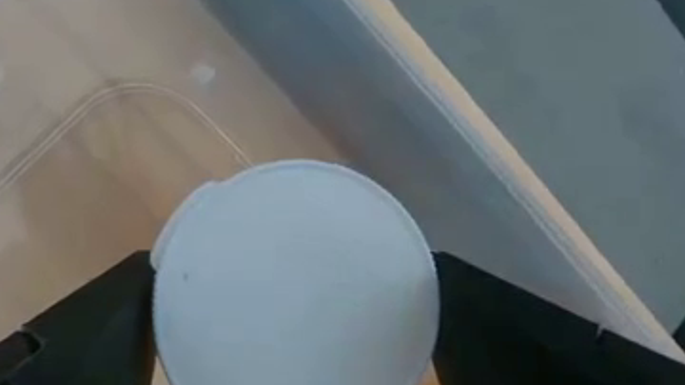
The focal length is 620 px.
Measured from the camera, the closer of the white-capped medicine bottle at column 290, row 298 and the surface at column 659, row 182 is the white-capped medicine bottle at column 290, row 298.
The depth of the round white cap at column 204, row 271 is 9.4 cm.
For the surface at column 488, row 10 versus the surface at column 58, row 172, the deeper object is the surface at column 488, row 10.
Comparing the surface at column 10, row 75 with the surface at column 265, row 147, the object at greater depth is the surface at column 265, row 147.
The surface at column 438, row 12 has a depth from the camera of 94.4 cm.
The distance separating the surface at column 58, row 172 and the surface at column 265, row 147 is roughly 5.5 cm.
